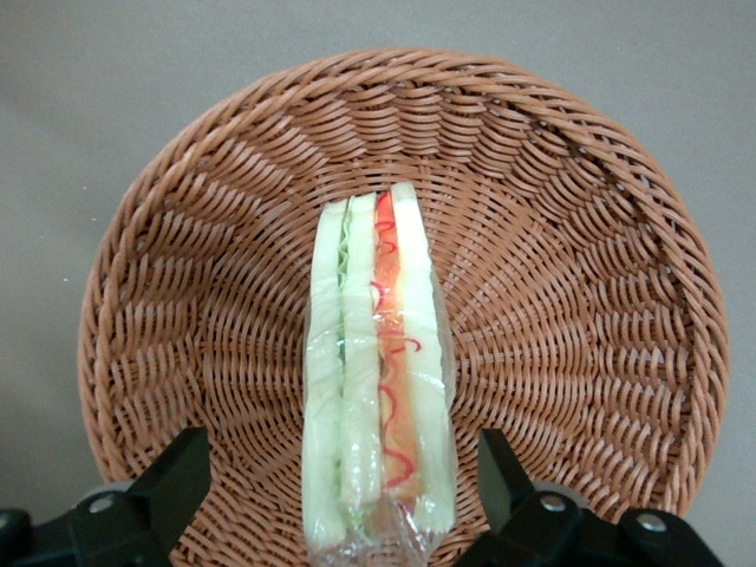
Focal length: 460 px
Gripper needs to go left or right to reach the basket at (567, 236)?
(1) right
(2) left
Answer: (1) right
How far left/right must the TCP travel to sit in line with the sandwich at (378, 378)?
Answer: right 0.4 inches
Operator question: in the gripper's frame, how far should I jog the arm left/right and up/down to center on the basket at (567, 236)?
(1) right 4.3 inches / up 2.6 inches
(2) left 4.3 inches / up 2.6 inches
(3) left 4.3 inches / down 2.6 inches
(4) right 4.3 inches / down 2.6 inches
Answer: (1) right 4.3 inches / up 2.6 inches
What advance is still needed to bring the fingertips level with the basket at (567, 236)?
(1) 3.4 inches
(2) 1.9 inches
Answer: (1) 3.4 inches
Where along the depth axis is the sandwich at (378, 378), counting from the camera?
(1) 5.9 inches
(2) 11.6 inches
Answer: (1) 5.9 inches
